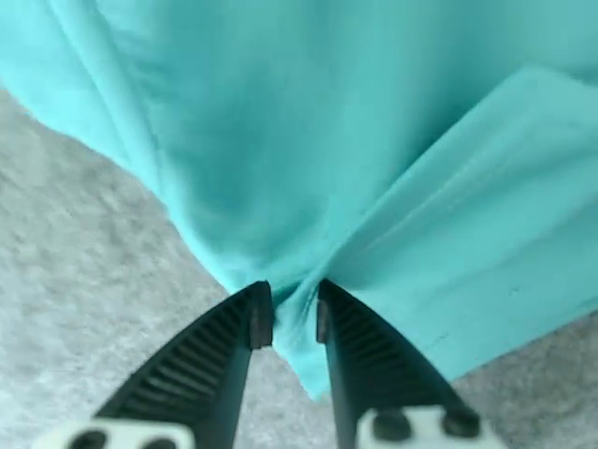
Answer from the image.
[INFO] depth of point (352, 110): 12.7 cm
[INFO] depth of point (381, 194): 13.5 cm
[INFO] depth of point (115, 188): 13.9 cm
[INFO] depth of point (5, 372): 16.9 cm
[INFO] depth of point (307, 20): 11.8 cm
